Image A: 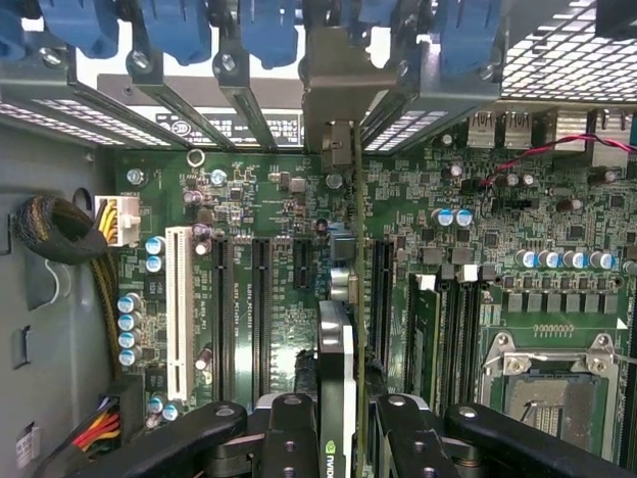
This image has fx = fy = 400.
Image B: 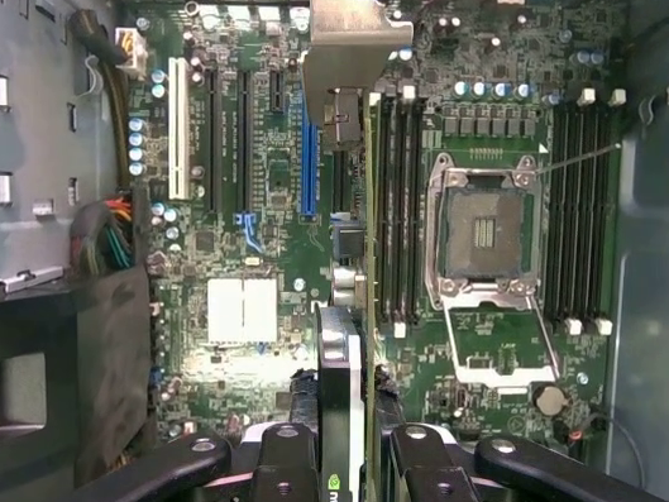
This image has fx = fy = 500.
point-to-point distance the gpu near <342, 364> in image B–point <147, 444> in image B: 0.239 m
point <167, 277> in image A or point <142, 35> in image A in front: point <142, 35> in image A
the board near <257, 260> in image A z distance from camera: 0.206 m
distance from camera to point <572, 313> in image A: 0.214 m
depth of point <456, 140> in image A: 0.199 m
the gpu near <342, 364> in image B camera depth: 0.134 m
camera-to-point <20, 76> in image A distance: 0.092 m
